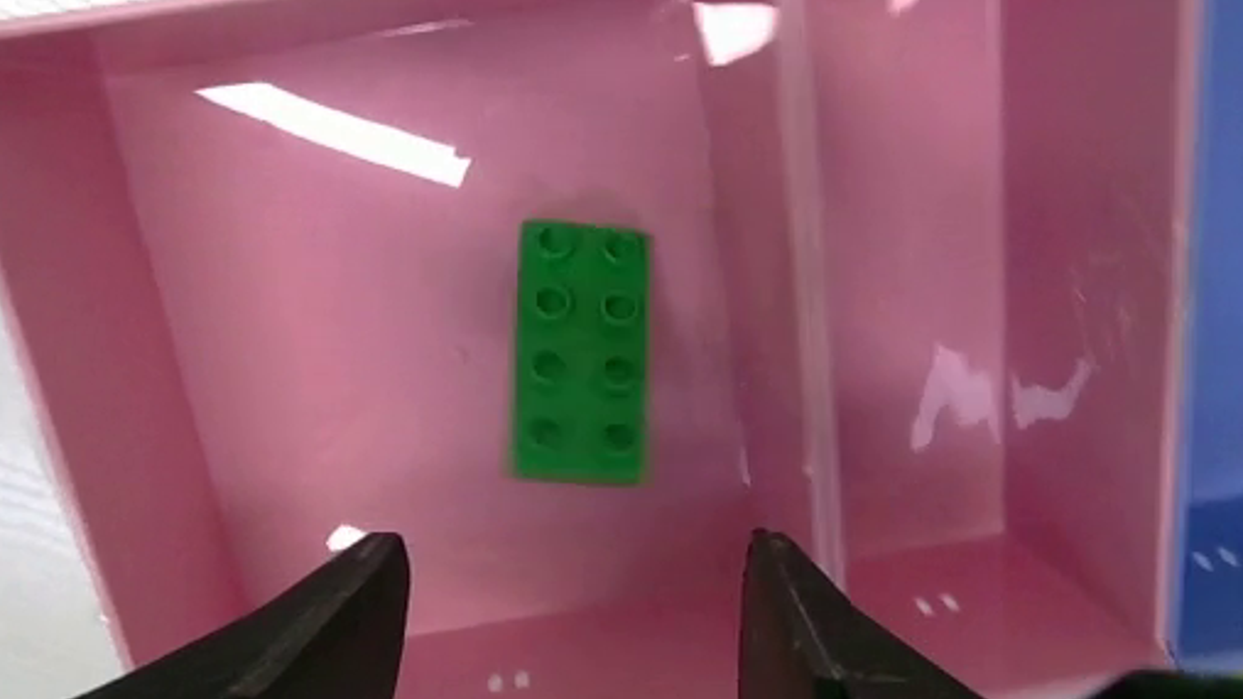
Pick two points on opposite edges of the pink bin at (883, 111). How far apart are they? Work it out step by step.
Actual size ≈ 22.3 cm
Edge pixels: (52, 442), (1180, 263)
Size in the image = √((1180 − 52)² + (442 − 263)²) = 1142 px
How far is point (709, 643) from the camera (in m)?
0.247
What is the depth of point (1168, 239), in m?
0.184
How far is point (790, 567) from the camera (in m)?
0.126
